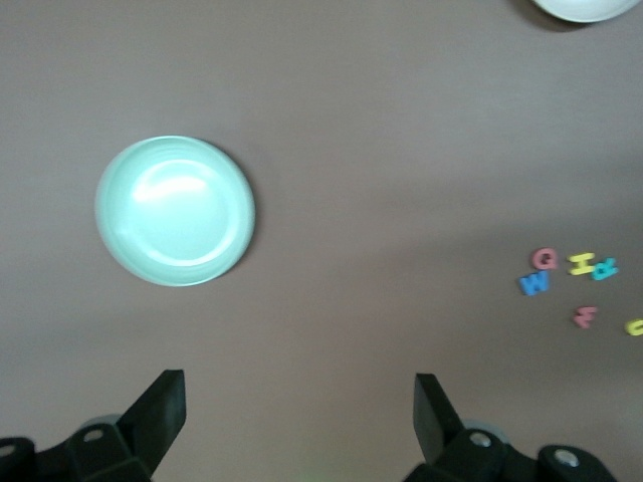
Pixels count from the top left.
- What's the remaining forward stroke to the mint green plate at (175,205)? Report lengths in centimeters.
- 37.3 centimeters
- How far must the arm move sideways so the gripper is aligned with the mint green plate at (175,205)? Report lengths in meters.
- 0.194 meters left
